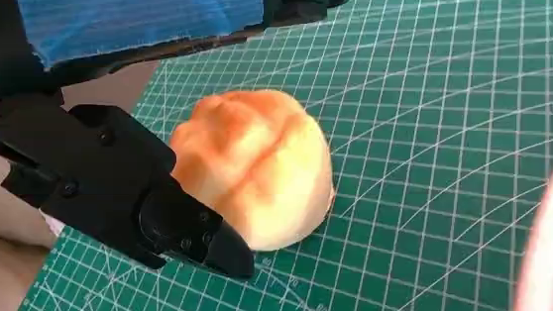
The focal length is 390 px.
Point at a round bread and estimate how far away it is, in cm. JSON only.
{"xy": [262, 163], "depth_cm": 15.0}
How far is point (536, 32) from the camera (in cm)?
17.3
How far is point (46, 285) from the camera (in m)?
0.219
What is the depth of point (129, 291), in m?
0.192
